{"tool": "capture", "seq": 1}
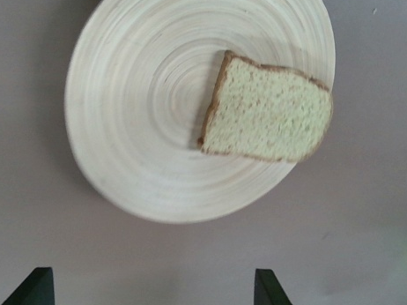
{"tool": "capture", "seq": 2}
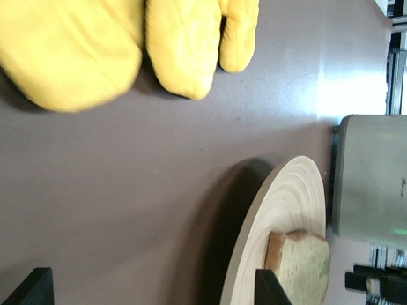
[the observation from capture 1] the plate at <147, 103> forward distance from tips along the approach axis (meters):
0.22
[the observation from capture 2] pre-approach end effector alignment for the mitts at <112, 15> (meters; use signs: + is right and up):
[-0.02, +0.14]
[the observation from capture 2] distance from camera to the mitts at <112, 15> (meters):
0.18
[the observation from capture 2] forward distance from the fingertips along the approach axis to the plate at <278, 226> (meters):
0.20
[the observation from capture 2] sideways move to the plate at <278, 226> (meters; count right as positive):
+0.12
